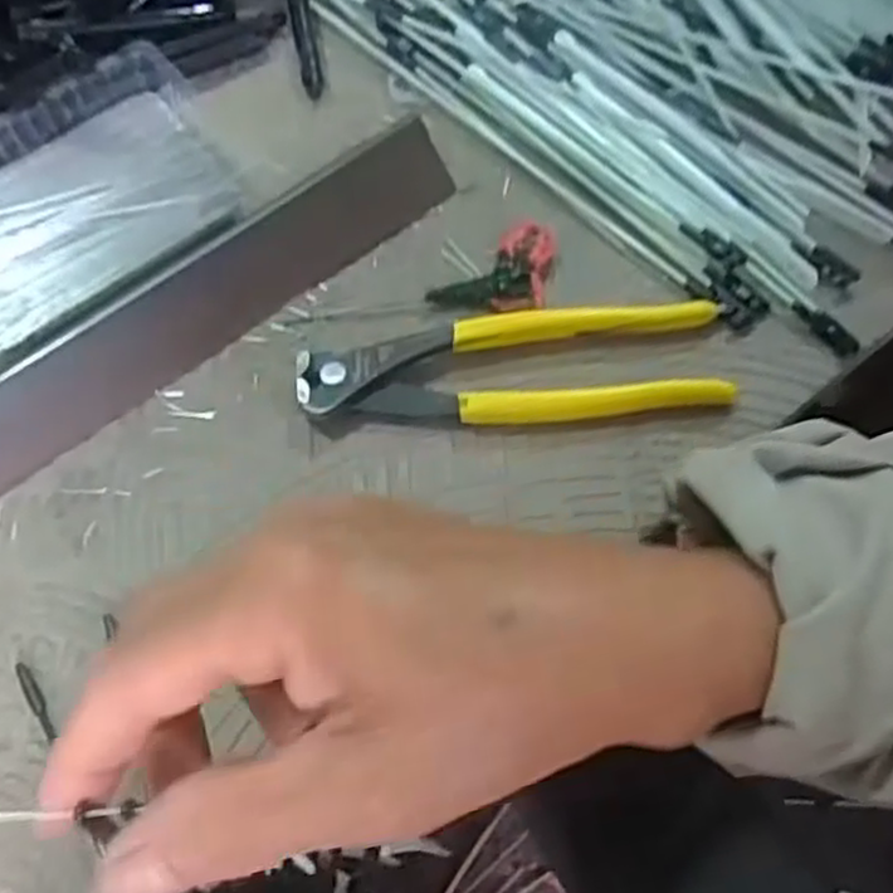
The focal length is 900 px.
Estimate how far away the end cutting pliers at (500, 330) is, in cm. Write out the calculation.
Edge pixels: (294, 391), (714, 302)
Actual span parallel to the image plane: about 16.7 cm
Span in the image = sqrt((714 - 294)^2 + (391 - 302)^2) = 429 px
Depth = focal length * actual span / span in the image = 900 * 16.7 / 429 = 35.0 cm
